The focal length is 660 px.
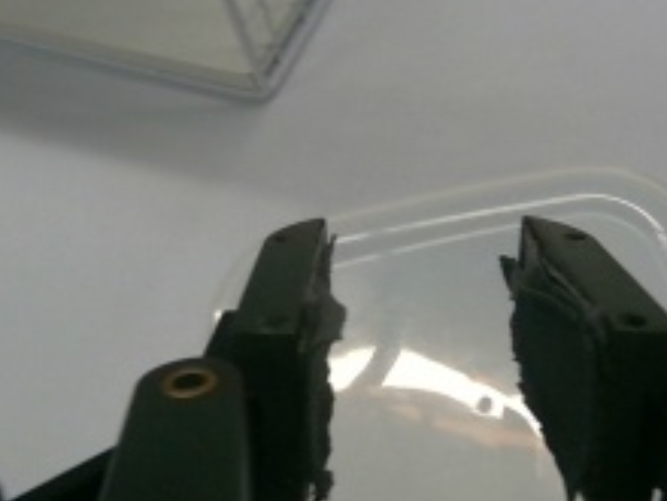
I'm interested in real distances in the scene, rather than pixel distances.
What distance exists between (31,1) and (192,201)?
14.6cm

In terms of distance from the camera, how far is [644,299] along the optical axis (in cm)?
7.9

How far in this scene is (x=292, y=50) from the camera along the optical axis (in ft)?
0.943

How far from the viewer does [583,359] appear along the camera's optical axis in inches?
3.08

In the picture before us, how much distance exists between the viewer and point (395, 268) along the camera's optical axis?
0.235 meters

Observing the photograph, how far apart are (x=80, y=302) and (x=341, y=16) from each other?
16.6cm

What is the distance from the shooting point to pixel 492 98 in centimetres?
26.2

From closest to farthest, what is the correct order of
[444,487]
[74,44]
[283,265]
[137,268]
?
[283,265] → [444,487] → [137,268] → [74,44]

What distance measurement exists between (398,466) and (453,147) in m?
0.121

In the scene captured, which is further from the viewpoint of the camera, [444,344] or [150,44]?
[150,44]

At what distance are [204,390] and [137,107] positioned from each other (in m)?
0.248

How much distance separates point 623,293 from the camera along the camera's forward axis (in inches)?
3.16

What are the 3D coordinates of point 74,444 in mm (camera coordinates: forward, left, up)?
(228, 87, -65)

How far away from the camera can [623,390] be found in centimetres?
7.4

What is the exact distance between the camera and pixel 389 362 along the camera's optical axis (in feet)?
0.722

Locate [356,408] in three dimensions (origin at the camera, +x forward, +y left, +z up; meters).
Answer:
(0.215, -0.008, -0.051)

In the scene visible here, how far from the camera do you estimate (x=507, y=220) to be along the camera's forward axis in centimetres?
23.6

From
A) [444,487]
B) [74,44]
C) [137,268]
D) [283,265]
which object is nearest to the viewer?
[283,265]

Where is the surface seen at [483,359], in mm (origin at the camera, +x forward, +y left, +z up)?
(215, -49, -36)

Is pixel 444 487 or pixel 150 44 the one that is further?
pixel 150 44

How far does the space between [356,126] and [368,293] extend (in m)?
0.074

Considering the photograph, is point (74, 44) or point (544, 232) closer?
point (544, 232)
